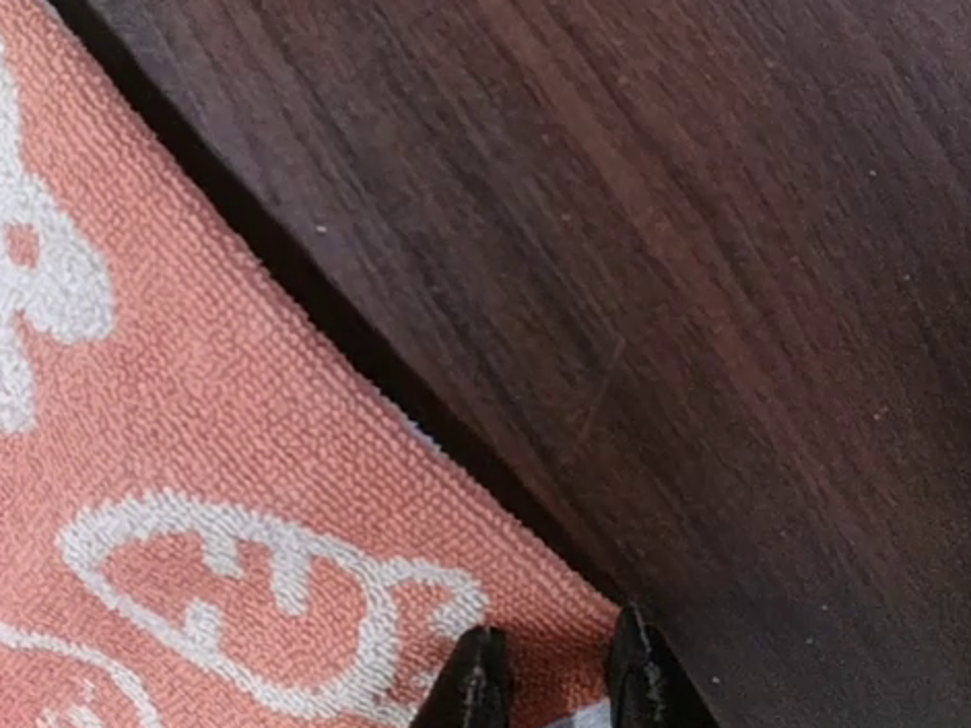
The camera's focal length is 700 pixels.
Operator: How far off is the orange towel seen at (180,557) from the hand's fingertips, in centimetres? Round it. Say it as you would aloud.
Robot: six centimetres
